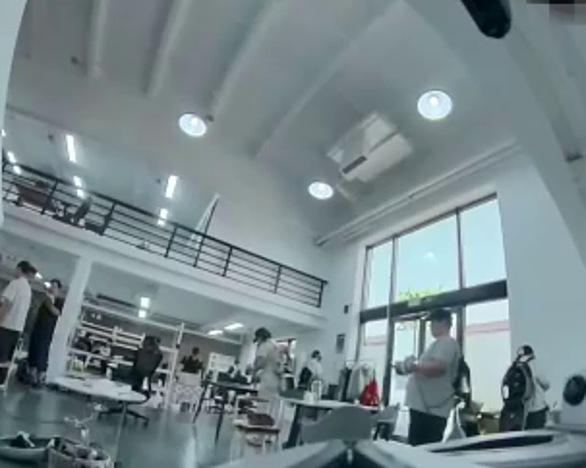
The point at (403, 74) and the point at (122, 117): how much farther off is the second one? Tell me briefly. Around 150 cm deeper.
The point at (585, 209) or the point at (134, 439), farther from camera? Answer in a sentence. It would be the point at (134, 439).
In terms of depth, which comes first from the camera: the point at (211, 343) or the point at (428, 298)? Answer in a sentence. I'd say the point at (428, 298).
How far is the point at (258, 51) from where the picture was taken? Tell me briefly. 487 cm or so.
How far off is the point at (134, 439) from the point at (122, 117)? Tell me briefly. approx 599 cm
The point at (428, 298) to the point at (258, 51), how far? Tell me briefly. Roughly 523 cm in a straight line.
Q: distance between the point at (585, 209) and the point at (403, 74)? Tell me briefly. Estimated: 361 cm.
